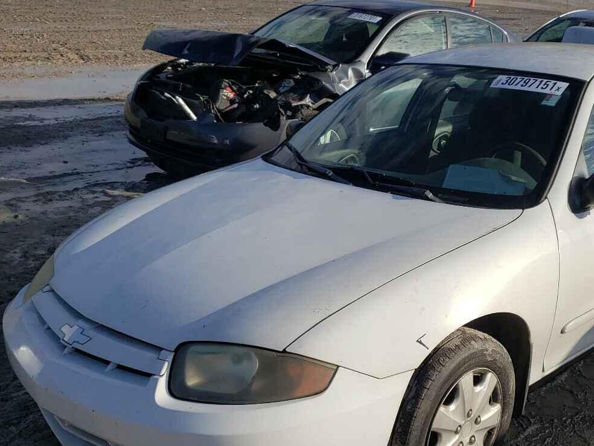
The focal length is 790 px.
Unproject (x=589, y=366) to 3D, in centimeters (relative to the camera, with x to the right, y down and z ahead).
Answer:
(154, 75, 404)

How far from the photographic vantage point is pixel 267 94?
7.18 metres

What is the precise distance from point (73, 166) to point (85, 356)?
16.1 feet

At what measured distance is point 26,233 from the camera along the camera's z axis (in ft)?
18.6

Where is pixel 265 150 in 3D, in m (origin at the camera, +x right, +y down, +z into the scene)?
(-0.25, -0.59, 6.60)

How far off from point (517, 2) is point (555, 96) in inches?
1551

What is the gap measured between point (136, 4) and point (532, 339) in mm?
19371

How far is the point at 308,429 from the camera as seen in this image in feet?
7.77

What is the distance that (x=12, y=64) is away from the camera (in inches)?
470

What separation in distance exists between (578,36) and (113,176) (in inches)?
183

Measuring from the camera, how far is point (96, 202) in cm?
636

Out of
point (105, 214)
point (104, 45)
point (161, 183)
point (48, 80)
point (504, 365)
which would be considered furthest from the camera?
point (104, 45)

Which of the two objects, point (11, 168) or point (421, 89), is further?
point (11, 168)

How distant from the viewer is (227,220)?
3.24m

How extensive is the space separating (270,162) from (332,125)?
0.38 meters

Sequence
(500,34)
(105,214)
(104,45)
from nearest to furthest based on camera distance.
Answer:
(105,214) → (500,34) → (104,45)

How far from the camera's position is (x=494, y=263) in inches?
112

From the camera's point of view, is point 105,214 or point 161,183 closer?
point 105,214

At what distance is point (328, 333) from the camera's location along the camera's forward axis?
8.07 feet

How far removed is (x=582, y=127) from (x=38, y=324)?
237 centimetres

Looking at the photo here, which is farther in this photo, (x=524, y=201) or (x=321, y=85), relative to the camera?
(x=321, y=85)

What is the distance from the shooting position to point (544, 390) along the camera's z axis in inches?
149

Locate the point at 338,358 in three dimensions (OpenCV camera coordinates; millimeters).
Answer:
(128, 418, 2432)
